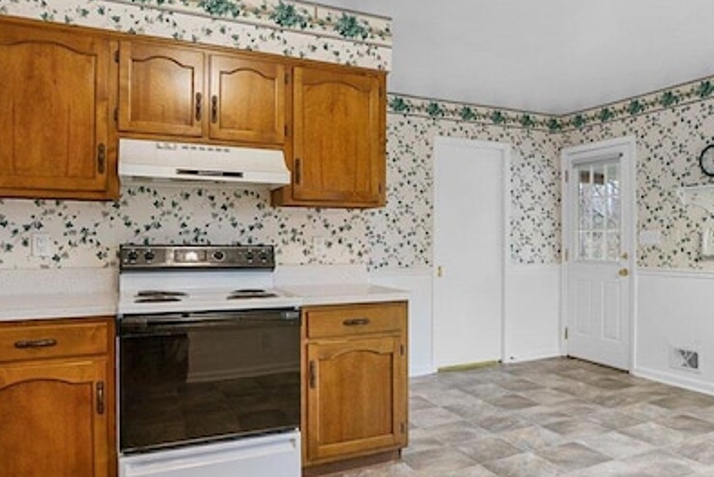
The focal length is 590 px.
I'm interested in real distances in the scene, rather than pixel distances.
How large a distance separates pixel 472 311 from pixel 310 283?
236 centimetres

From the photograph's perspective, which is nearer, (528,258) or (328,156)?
(328,156)

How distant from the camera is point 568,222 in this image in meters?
5.77

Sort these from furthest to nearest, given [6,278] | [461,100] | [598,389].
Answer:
[461,100] → [598,389] → [6,278]

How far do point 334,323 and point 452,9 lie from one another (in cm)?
186

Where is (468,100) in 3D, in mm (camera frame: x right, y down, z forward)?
(1040, -1279, 5370)

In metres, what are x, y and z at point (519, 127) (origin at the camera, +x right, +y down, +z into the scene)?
(1.62, -1.10, 5.71)

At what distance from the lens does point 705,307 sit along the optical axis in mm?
4333

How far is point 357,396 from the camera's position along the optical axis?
310cm

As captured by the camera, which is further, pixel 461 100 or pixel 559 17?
pixel 461 100

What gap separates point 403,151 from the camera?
5208mm

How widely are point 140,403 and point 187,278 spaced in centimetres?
75

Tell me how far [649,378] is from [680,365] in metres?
0.33

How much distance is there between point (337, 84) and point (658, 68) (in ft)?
8.33

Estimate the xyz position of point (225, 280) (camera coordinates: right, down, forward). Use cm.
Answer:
(-69, 22, 333)

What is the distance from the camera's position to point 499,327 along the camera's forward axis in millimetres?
5608

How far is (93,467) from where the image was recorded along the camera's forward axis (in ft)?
8.78

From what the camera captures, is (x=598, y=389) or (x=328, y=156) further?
(x=598, y=389)

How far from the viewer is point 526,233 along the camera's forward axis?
18.7 ft

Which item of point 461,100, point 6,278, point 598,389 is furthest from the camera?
point 461,100

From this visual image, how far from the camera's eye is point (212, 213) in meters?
3.40

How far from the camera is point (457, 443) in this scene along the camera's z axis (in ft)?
11.4

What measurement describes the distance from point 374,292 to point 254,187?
0.92 meters
